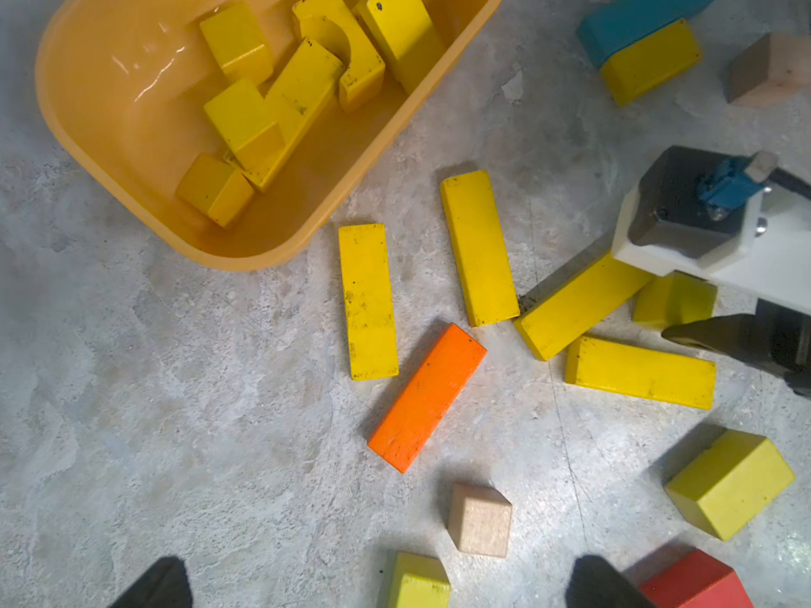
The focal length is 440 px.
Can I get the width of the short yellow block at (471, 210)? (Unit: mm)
33 mm wide.
